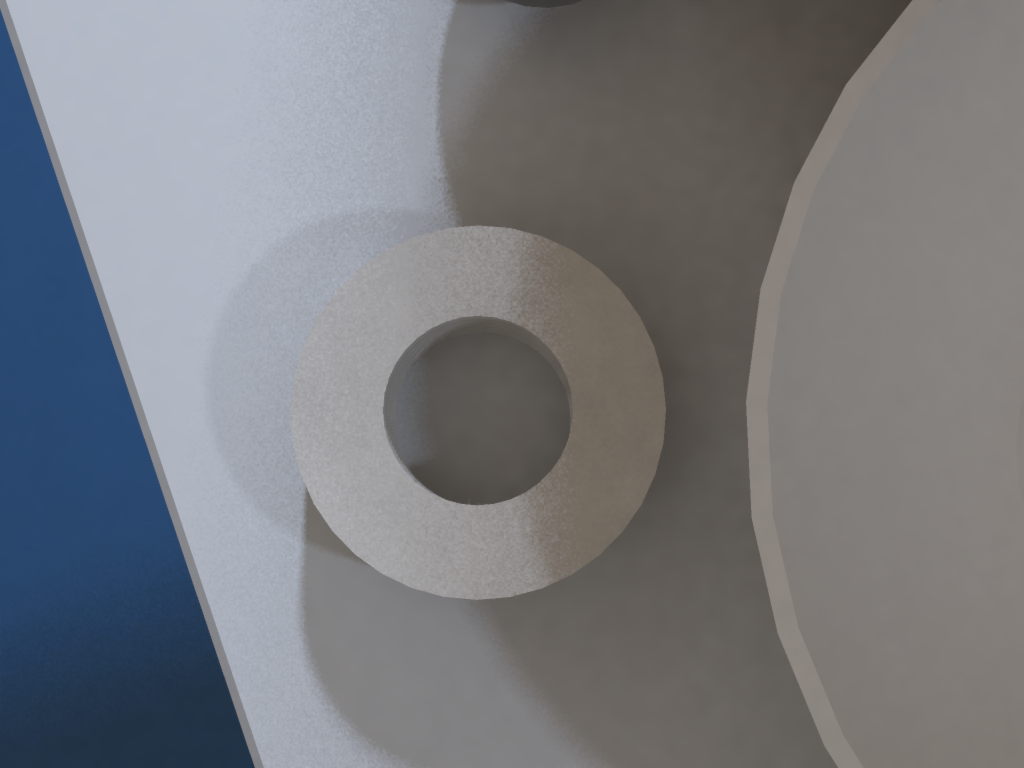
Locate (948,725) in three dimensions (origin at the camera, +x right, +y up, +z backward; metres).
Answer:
(0.070, -0.055, -0.224)

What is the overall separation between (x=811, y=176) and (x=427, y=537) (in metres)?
0.086

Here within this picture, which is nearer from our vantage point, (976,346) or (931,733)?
(931,733)

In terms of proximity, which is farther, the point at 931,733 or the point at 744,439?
the point at 744,439

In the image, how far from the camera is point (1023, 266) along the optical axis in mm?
249

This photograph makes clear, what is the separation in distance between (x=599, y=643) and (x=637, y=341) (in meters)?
0.055

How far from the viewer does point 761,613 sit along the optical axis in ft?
0.817

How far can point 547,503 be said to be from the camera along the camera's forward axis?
9.17 inches

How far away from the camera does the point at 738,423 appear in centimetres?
25.3

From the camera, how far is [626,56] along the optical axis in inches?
10.27

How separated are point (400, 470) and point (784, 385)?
0.066 meters

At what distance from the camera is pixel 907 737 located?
0.215 metres

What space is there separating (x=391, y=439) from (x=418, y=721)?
0.167 ft

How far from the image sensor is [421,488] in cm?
23.4

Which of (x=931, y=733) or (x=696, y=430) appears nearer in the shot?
(x=931, y=733)

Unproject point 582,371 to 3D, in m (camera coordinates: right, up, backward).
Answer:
(0.012, 0.002, -0.235)

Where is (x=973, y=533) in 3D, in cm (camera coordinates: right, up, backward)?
(8.1, -2.6, -24.4)

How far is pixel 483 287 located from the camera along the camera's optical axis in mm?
237

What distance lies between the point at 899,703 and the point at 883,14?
127mm

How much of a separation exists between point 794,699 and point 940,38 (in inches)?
4.52

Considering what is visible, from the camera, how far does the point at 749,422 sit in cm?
19.8
